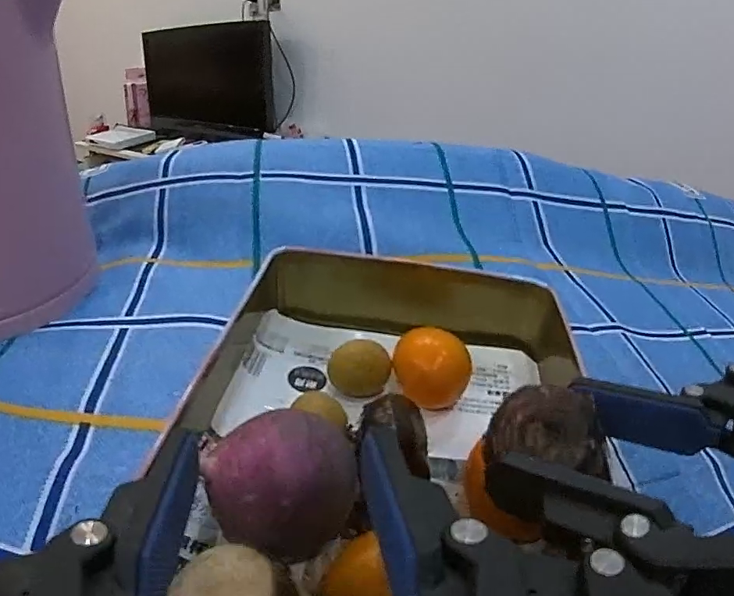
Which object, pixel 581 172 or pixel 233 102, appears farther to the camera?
pixel 233 102

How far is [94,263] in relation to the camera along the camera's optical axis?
0.291 meters

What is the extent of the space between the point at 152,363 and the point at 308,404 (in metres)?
0.095

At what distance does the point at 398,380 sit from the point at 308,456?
3.64 inches

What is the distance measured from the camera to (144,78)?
6.405ft

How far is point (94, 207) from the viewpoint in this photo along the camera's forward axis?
0.345m

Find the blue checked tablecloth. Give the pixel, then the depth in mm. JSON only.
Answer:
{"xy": [448, 193], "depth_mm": 380}

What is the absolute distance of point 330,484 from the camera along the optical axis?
124 millimetres

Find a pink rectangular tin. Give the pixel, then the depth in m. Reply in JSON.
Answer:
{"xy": [409, 286], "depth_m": 0.252}

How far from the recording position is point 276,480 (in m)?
0.120

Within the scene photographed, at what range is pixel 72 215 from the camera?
259 mm

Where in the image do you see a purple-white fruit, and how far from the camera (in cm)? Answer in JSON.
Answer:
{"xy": [279, 494], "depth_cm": 11.9}

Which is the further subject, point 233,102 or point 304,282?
point 233,102

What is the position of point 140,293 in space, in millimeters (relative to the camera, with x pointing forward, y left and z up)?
(279, 143, 4)

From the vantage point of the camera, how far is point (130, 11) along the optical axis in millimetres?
1943

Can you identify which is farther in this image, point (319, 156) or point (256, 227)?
point (319, 156)

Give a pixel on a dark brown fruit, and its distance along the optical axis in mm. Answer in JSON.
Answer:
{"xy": [544, 431], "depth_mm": 125}

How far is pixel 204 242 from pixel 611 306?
0.985 ft

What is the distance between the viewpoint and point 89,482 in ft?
0.510

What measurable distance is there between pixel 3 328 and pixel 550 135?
4.607ft

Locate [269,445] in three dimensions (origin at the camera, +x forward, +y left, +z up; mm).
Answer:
(125, 26, -41)
